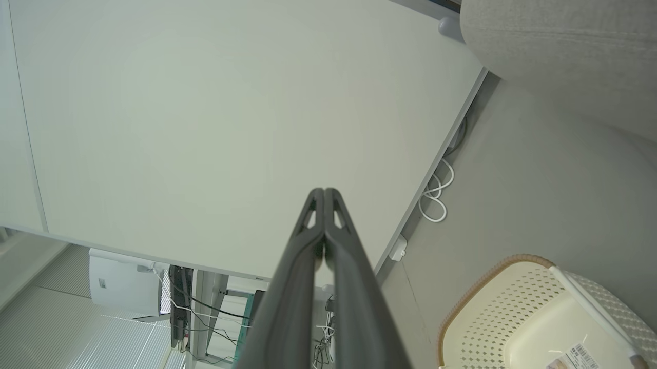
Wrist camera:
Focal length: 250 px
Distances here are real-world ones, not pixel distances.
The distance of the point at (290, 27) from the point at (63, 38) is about 54 cm.
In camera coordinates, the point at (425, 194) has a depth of 89 cm.
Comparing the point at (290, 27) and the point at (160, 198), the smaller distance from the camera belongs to the point at (290, 27).
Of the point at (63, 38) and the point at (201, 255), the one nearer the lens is the point at (63, 38).
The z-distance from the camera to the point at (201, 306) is 121 cm.
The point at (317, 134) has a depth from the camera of 71 cm.
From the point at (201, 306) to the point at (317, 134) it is 107 cm.
